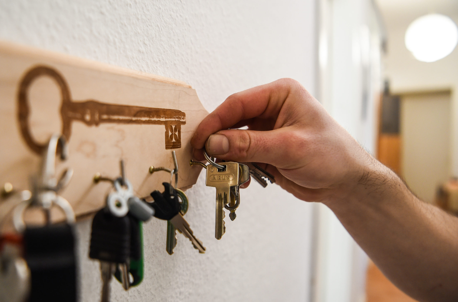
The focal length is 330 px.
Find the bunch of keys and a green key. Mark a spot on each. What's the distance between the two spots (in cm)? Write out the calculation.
Bunch of keys: pixel (172, 209), depth ≈ 27.1 cm
Green key: pixel (134, 255), depth ≈ 21.3 cm
Offset in the image plane ≈ 2.4 cm
Depth offset = 27.1 - 21.3 = 5.8 cm
Distance = √(offset in the image plane² + depth offset²) = √(2.4² + 5.8²) = 6.3 cm
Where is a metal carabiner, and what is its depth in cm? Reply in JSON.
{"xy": [47, 186], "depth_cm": 18.6}
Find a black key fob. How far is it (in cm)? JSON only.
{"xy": [166, 202], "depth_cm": 27.1}
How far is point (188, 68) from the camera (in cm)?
37.5
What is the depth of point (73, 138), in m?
0.222
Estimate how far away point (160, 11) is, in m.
0.331
